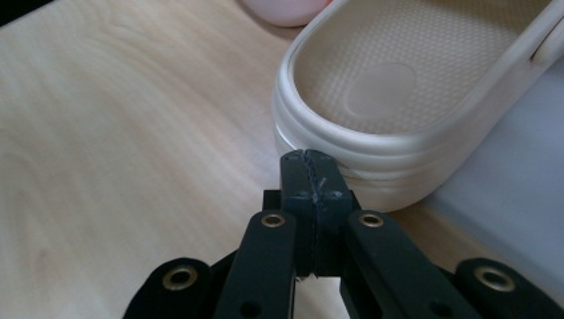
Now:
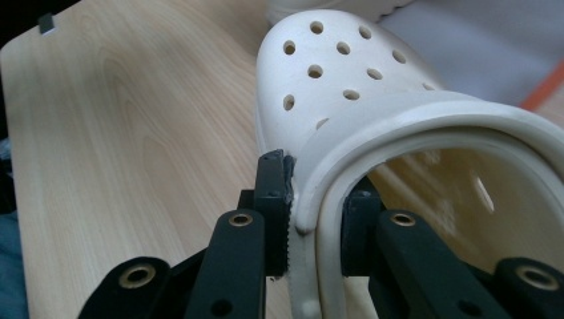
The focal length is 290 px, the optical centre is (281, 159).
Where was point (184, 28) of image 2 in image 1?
[144, 99]
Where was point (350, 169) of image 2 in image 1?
moved
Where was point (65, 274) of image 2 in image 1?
out of view
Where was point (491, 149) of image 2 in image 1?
moved
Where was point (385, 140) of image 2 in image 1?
moved
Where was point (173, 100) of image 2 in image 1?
[134, 252]
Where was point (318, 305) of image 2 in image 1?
moved
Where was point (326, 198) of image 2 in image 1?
moved
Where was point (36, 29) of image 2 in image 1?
out of view
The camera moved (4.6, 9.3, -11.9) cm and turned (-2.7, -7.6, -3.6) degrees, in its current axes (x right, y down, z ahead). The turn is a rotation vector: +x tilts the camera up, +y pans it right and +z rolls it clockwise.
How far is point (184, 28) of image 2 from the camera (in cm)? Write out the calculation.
Match in image 1: (144, 99)
Lens distortion: small
Without the rotation = (144, 99) rotated by (2.7, 7.6, 3.6) degrees = (191, 81)
Shift in y = 81 - 28 = 53 px
Pixels from centre = 81 - 159 = -78 px
Depth = (focal length * move down - pixels from centre * move ahead) / shift = (290 * 9.3 - (-78) * (-11.9)) / 53 = (2697 - 928.2) / 53 = 1768.8 / 53 = 33.4 cm
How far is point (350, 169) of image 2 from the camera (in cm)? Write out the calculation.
Match in image 1: it moved, so can't triangulate
Depth: about 7.5 cm
